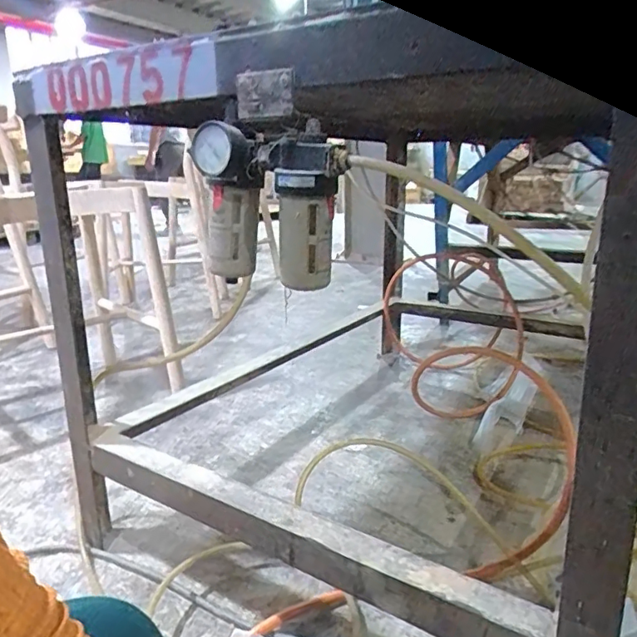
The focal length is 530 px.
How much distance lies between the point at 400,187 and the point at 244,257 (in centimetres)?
101.9

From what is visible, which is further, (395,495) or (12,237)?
(12,237)

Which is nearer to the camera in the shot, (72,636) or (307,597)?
(72,636)

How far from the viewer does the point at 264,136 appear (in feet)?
1.663

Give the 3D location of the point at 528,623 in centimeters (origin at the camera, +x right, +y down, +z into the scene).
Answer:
(20.6, 29.9, 52.3)

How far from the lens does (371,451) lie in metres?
1.204

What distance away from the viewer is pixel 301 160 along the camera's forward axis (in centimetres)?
49.8

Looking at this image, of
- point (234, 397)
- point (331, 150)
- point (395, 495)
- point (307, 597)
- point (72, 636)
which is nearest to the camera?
point (72, 636)

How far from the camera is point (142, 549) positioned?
3.048 ft

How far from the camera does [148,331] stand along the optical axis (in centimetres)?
202.8

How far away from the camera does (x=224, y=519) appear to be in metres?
0.711

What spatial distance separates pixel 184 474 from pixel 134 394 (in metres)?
0.845

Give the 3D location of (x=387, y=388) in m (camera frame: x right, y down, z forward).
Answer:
(0.201, 0.204, 1.541)

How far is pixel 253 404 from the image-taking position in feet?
4.781

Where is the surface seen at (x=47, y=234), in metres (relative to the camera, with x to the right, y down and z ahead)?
(-0.377, -0.118, 0.742)

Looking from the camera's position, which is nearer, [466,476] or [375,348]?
[466,476]

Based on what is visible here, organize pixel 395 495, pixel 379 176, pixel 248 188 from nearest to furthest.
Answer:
1. pixel 248 188
2. pixel 395 495
3. pixel 379 176

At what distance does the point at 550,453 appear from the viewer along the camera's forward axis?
1.202m

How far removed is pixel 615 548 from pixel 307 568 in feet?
1.161

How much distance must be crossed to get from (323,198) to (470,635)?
1.517ft

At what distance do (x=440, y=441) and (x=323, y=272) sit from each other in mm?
886

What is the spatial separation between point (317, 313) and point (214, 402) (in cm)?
92.2

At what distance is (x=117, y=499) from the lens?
42.30 inches
